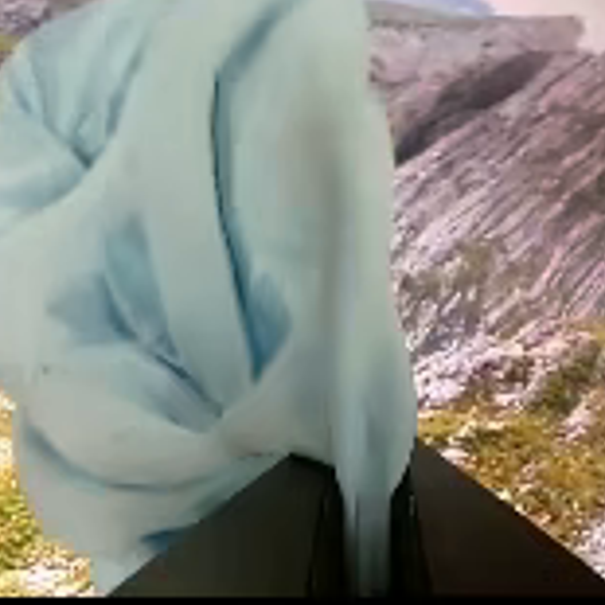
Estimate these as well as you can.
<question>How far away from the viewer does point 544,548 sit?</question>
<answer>roughly 11.6 centimetres</answer>
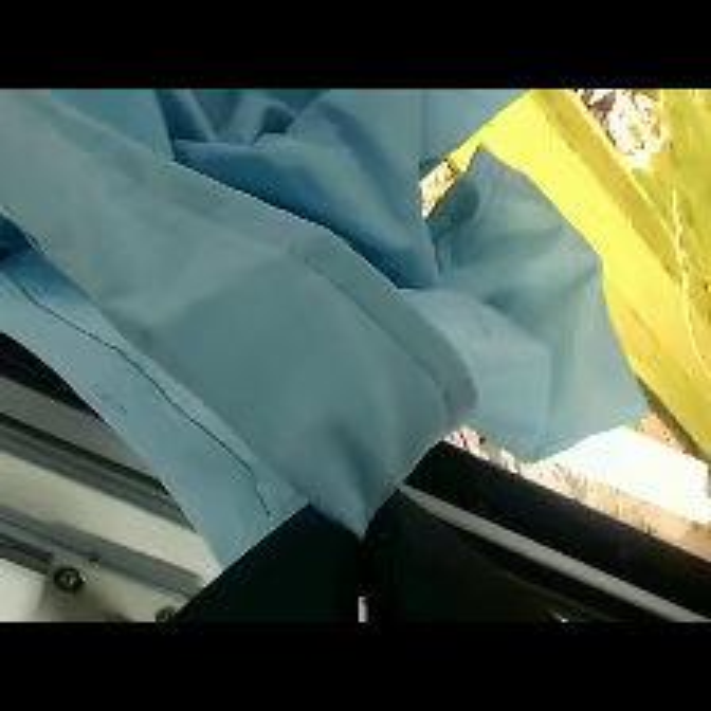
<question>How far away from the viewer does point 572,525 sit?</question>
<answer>roughly 46.8 centimetres</answer>
